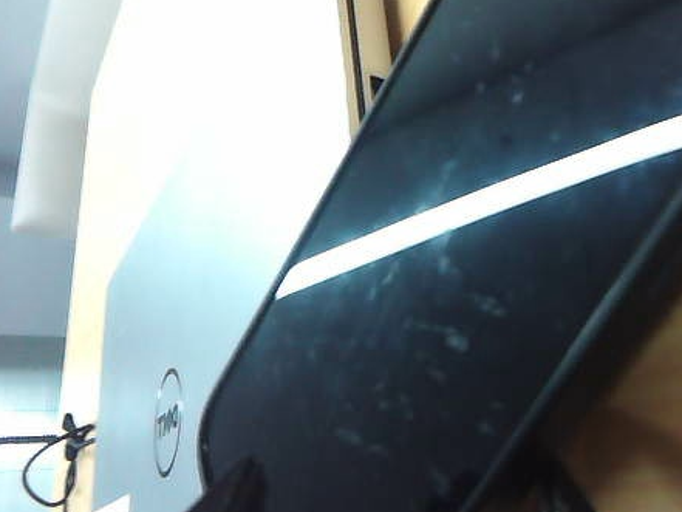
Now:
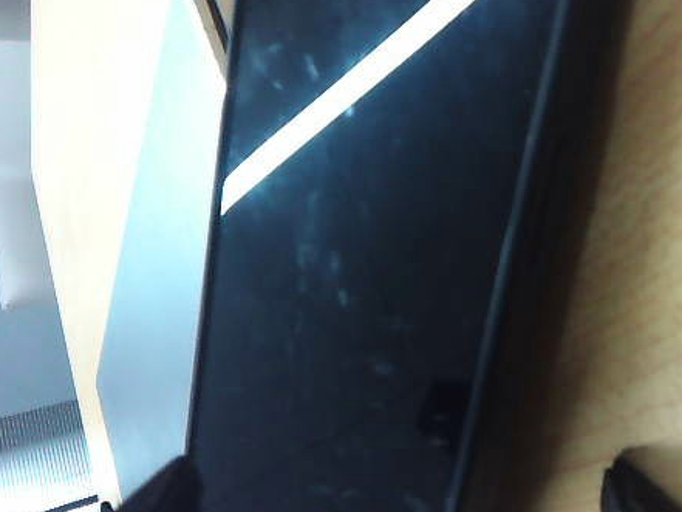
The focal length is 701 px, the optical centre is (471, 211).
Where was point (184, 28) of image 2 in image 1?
out of view
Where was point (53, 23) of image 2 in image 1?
out of view
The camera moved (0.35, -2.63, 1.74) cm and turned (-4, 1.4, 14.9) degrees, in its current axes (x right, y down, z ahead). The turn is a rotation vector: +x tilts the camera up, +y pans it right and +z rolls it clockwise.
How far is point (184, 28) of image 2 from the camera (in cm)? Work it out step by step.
Same point in image 1: out of view, so can't triangulate
Depth ≈ 17.7 cm
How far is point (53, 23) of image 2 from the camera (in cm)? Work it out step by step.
Same point in image 1: out of view, so can't triangulate
Depth ≈ 49.7 cm
